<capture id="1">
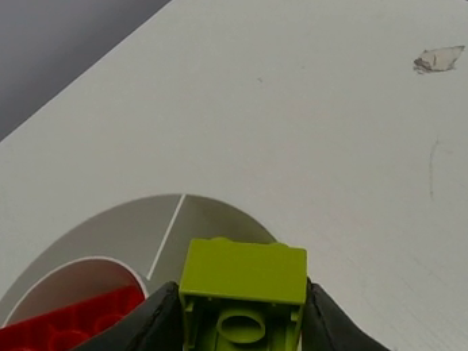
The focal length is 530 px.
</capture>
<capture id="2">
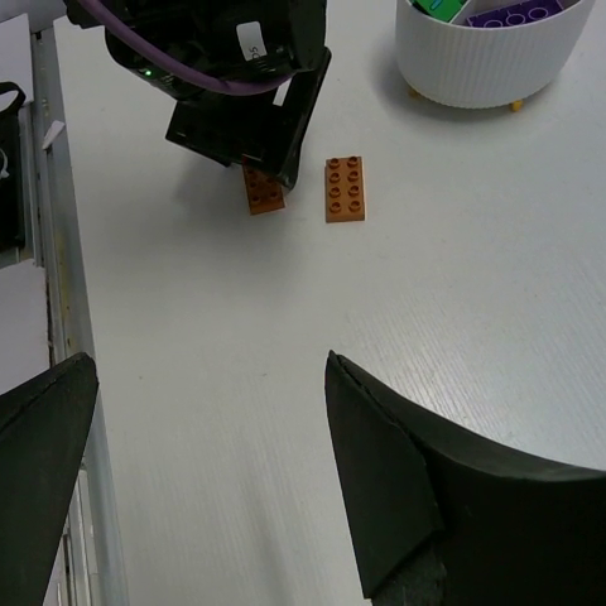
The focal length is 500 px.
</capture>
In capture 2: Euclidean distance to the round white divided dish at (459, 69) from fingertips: 37.7 cm
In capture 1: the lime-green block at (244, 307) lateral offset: Right 0.1 cm
